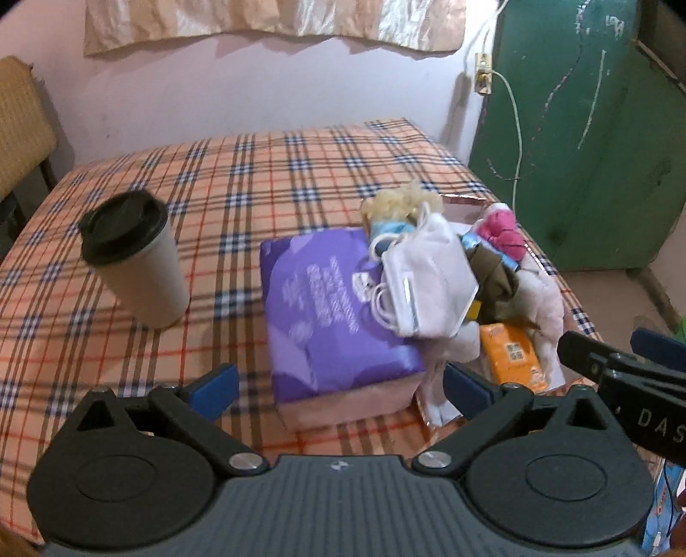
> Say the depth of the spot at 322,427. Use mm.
The camera is 231 millimeters from the spot at 322,427.
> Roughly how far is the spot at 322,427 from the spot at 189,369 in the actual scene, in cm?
Looks like 12.8 centimeters.
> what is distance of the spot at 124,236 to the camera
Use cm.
The spot at 124,236 sits about 19.3 centimeters away.
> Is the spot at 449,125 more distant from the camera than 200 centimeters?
No
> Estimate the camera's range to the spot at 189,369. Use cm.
I'd estimate 25.6 centimeters.
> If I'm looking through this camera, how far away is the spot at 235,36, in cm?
About 72.5 centimeters from the camera.
